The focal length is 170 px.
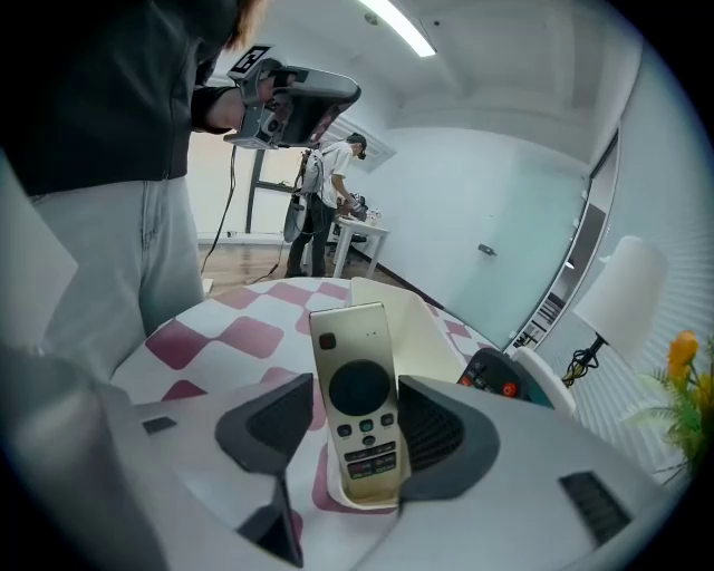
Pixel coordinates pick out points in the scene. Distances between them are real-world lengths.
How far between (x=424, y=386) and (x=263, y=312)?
28.0 cm

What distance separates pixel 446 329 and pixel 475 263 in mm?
1863

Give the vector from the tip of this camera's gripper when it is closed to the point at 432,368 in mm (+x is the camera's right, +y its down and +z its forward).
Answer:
(101, 41, 82)

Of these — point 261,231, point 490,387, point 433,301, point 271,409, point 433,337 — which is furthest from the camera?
point 261,231

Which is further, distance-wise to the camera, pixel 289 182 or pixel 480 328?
pixel 289 182

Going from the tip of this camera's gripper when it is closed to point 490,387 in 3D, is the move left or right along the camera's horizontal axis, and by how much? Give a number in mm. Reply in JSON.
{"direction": "right", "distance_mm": 94}

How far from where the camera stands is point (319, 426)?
0.504ft

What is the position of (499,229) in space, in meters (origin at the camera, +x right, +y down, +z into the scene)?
(1.627, -0.726, 1.516)

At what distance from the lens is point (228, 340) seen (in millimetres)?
202

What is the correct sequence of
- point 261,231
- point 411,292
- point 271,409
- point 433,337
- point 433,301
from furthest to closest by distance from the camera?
point 261,231 > point 433,301 > point 411,292 > point 433,337 > point 271,409

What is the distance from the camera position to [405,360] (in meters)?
0.251

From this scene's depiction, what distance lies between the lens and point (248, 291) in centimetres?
30.8

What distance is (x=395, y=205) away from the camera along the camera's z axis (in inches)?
100.78

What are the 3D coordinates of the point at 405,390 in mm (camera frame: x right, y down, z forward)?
(29, 58, 90)

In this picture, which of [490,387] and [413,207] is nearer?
[490,387]

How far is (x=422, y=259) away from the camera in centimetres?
233.1

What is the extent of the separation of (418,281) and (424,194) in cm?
129.5

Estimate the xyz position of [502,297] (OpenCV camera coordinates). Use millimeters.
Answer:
(1671, 51, 1574)

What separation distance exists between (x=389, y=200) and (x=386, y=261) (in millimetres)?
1063

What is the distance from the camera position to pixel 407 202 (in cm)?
238.0

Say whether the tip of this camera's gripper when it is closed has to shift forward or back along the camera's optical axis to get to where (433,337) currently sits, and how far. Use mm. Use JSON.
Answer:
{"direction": "forward", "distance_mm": 102}

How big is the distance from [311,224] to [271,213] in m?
1.684

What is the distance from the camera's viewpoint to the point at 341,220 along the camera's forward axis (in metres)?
1.562

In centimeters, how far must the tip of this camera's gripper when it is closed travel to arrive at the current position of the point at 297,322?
20.3

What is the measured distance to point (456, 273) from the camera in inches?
77.73

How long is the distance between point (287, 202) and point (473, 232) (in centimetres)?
292.2

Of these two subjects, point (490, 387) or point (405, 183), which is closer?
point (490, 387)
